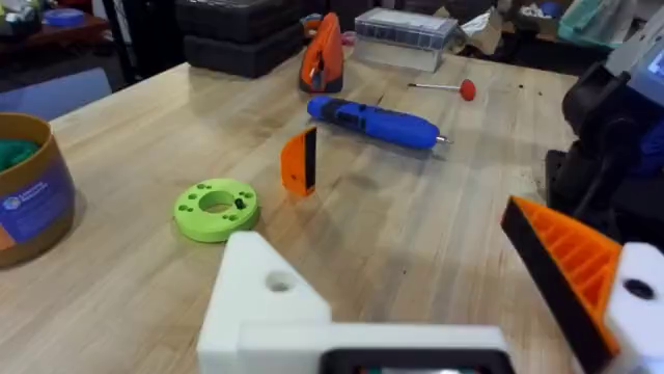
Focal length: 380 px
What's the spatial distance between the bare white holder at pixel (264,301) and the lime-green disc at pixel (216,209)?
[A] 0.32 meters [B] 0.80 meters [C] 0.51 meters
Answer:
A
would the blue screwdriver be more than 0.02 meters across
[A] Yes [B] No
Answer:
A
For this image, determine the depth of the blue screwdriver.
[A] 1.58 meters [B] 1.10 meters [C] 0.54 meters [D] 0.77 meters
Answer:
C
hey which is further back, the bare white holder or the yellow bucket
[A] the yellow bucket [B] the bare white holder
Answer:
A
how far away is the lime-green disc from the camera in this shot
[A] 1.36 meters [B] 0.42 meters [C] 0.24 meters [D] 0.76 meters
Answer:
B
